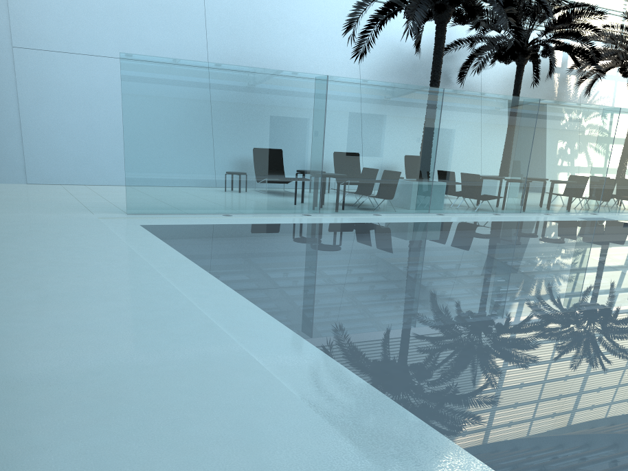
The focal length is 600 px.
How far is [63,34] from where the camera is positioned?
53.8 ft

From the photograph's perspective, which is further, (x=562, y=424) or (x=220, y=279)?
(x=220, y=279)

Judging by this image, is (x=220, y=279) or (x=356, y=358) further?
(x=220, y=279)

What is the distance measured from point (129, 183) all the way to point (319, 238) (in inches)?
145

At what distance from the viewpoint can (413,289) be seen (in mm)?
6668

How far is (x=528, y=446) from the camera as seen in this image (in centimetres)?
310

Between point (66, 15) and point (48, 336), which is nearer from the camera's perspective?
point (48, 336)

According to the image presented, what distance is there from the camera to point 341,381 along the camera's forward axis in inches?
151

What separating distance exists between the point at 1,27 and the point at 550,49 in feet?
48.3

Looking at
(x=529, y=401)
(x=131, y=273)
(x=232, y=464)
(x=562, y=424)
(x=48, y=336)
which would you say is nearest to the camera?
(x=232, y=464)

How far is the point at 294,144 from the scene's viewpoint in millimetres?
12355

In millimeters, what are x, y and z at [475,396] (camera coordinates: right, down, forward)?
(1037, 1021, 3743)

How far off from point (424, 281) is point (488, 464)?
428 centimetres

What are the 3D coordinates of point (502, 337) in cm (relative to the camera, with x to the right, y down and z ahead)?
(161, 86, 506)

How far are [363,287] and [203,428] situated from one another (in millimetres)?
3826

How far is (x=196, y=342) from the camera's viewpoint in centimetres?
434

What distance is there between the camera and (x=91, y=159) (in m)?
16.4

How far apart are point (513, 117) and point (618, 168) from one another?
13.4 ft

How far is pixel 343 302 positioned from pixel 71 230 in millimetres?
4985

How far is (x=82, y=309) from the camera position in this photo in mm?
4991

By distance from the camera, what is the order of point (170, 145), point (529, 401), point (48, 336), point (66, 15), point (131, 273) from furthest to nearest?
point (66, 15) → point (170, 145) → point (131, 273) → point (48, 336) → point (529, 401)

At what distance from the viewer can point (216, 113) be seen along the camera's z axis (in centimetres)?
1155

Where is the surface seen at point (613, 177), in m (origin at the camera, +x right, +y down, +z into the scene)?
(8.01, -1.50, 16.75)
